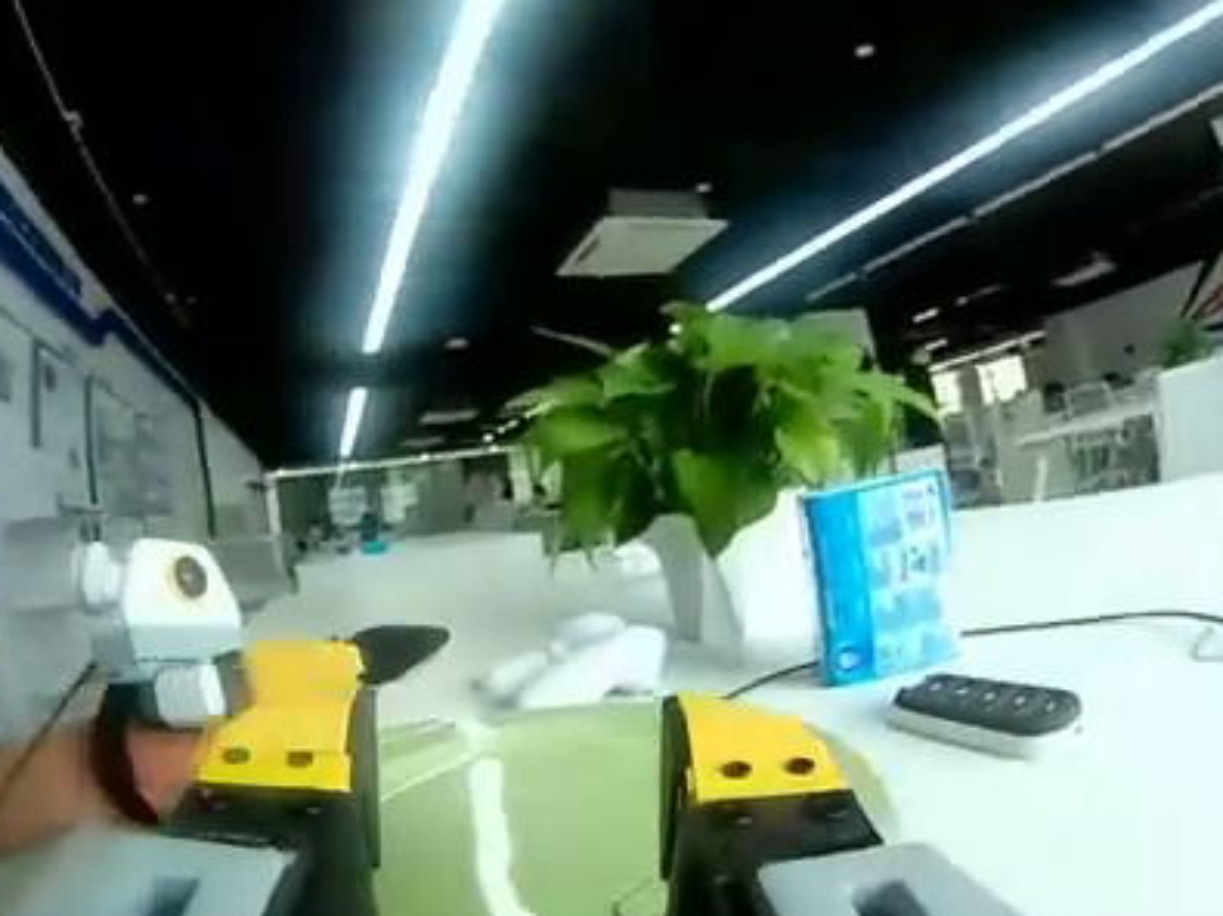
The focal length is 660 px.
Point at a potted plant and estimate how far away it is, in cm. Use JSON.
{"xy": [685, 444], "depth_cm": 53.9}
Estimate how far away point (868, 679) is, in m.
0.366
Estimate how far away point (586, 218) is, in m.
3.954
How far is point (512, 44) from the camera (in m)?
2.483
